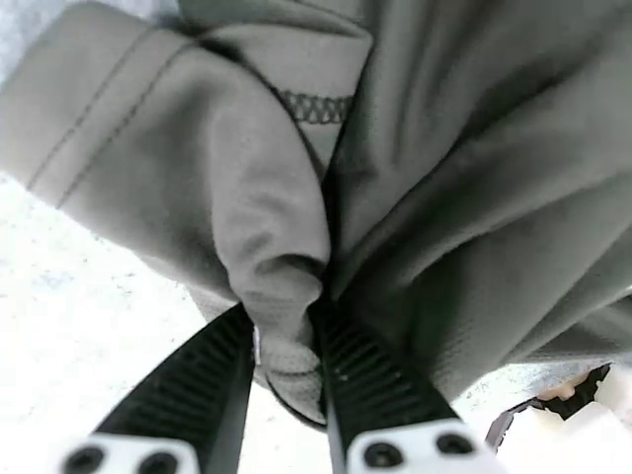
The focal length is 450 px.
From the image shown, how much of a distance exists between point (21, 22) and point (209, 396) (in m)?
0.100

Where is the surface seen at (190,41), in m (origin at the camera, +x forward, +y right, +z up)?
(0.126, -0.032, 0.053)

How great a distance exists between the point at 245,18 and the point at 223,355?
0.102 m

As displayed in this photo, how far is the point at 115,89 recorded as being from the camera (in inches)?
4.84

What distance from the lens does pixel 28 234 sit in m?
0.124

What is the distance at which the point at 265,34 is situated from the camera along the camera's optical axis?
0.132 metres

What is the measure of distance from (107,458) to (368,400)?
6.4cm

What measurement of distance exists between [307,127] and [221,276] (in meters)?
0.064

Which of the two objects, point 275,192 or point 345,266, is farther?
point 345,266

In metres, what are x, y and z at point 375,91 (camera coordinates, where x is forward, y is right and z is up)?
(0.150, 0.024, 0.047)

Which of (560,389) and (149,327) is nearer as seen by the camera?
(149,327)

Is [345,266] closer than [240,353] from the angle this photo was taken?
No

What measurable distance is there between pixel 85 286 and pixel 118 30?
0.075m

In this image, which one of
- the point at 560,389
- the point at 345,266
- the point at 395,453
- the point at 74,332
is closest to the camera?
the point at 395,453

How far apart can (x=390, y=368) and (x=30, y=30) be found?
0.124 metres

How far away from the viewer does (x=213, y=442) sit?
10.8 cm

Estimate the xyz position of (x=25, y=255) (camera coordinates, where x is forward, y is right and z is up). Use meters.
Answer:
(0.127, -0.079, -0.007)

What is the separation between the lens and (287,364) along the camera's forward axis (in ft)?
0.500

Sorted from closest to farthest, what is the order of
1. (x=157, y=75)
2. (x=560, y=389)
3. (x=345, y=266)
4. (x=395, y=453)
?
1. (x=395, y=453)
2. (x=157, y=75)
3. (x=345, y=266)
4. (x=560, y=389)

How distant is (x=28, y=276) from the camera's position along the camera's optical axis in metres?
0.131

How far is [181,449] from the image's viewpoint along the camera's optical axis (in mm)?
101

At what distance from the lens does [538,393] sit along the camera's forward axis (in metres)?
0.227

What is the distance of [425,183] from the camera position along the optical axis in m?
0.174
